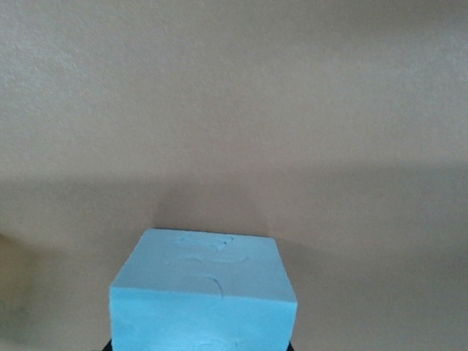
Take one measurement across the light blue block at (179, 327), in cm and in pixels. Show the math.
Real span: about 6.0 cm
Opposite edges: (112, 327), (292, 327)
Apparent span = 292 - 112 = 180 px
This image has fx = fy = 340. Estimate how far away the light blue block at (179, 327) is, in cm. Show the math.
Depth = focal length * real span / apparent span = 340 * 6.0 / 180 = 11.3 cm
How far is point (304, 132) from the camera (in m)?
0.153
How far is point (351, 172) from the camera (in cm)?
15.7
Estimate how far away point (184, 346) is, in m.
0.117
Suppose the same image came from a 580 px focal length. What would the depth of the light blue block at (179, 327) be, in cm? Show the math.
Depth = focal length * real span / apparent span = 580 * 6.0 / 180 = 19.3 cm
